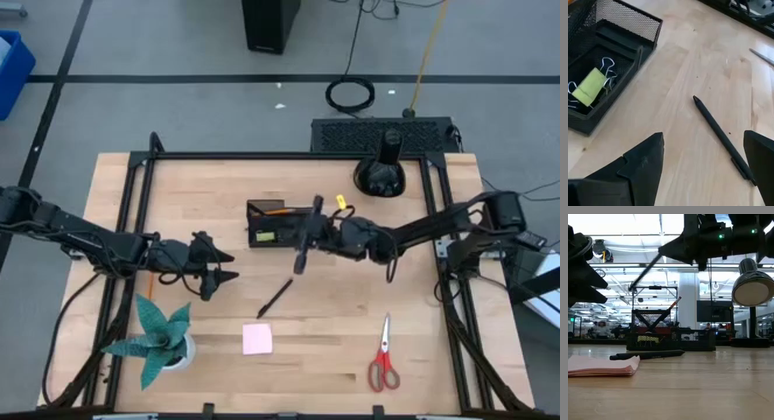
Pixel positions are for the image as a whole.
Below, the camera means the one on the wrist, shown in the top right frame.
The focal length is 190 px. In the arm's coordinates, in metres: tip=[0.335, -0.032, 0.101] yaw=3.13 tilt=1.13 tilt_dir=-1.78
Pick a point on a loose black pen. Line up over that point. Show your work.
Loose black pen: at (722, 138)
Going straight down, the gripper lands at: (656, 190)
Error right in the picture ≈ 0.079 m
Error up in the picture ≈ 0.073 m
Picture right, in the arm's axes = (cos(yaw), sin(yaw)) = (cos(3.13), sin(3.13)) = (-1.000, 0.012)
Picture up, in the arm's axes = (-sin(yaw), cos(yaw)) = (-0.012, -1.000)
Move = error right * picture right + error up * picture up = 0.079 * (-1.000, 0.012) + 0.073 * (-0.012, -1.000) = (-0.080, -0.072) m
Goal = tip + move = (0.335, -0.032) + (-0.080, -0.072) = (0.255, -0.104) m
Distance to move = sqrt((-0.080)^2 + (-0.072)^2) = 0.108 m
Lined up to begin with (within 0.02 m)? 0.108 >= 0.02, so no
